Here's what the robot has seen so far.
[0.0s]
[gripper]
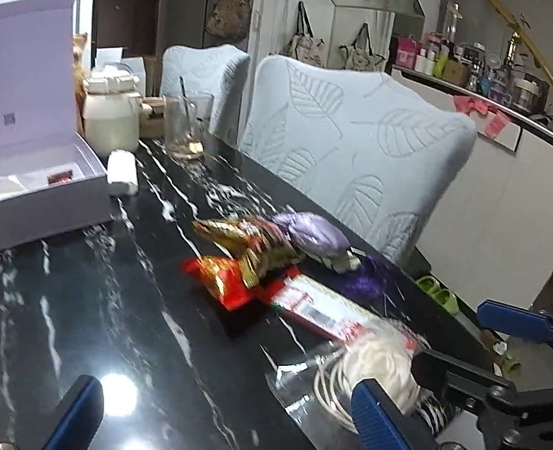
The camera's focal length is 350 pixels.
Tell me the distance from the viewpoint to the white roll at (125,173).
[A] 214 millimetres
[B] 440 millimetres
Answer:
B
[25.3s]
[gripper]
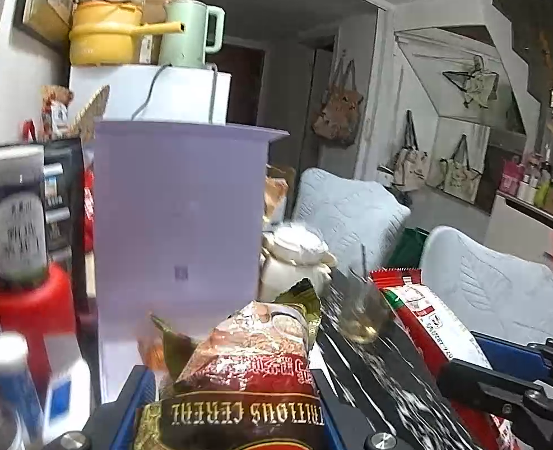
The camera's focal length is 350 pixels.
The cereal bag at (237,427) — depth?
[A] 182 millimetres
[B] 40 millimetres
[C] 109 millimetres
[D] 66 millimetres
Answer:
D
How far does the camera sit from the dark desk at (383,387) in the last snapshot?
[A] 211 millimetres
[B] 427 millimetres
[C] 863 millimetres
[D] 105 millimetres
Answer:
B
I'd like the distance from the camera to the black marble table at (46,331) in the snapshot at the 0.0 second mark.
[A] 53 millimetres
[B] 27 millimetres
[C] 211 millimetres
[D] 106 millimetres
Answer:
C
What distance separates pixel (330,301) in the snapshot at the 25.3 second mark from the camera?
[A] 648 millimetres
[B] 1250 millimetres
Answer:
A
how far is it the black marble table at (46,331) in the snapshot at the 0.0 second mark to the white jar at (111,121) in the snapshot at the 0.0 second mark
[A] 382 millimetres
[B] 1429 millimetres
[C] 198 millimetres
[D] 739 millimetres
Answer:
A
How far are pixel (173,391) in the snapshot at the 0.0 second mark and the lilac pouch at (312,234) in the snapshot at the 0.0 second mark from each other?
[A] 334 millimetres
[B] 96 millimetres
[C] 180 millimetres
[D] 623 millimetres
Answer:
C
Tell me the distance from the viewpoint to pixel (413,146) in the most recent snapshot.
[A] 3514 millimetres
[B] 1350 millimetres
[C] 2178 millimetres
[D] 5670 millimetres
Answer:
C
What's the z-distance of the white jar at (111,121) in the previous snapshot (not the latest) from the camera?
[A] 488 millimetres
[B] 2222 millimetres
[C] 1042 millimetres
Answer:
A
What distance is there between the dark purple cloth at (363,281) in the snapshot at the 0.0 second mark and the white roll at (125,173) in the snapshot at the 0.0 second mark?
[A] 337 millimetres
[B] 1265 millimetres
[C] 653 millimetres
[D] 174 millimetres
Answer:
A
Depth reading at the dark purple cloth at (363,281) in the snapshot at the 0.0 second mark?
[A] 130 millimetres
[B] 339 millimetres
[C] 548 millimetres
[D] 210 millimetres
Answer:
B
